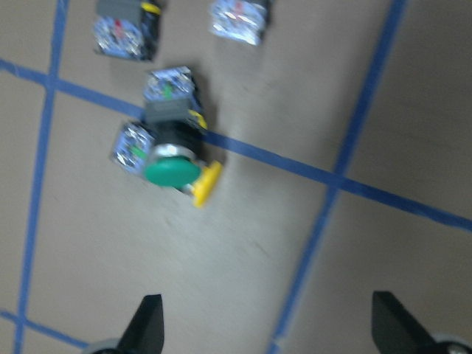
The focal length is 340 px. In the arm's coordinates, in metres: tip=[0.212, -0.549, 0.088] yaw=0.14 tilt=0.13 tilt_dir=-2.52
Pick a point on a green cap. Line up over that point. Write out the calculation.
Green cap: pixel (171, 171)
Going straight down, the gripper lands at: (271, 221)
Gap right in the picture ~ -0.072 m
Gap up in the picture ~ 0.047 m
Picture right, in the arm's axes = (cos(yaw), sin(yaw)) = (cos(0.14), sin(0.14)) = (0.990, 0.140)
Picture up, in the arm's axes = (-sin(yaw), cos(yaw)) = (-0.140, 0.990)
Move = gap right * picture right + gap up * picture up = -0.072 * (0.990, 0.140) + 0.047 * (-0.140, 0.990) = (-0.078, 0.036) m
Goal = tip + move = (0.212, -0.549) + (-0.078, 0.036) = (0.134, -0.513) m
Length of the move = sqrt((-0.078)**2 + 0.036**2) = 0.086 m
Lined up to begin with (within 0.02 m)? 0.086 >= 0.02, so no
